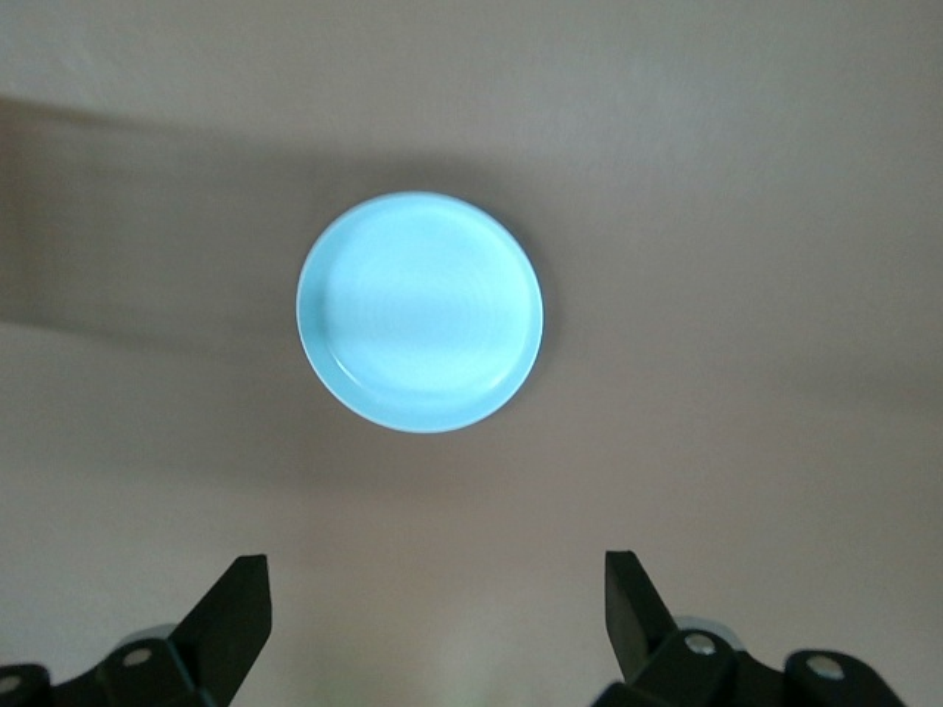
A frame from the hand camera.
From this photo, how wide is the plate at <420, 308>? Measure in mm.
Close to 185 millimeters.
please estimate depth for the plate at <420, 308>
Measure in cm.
Approximately 43.6 centimeters.
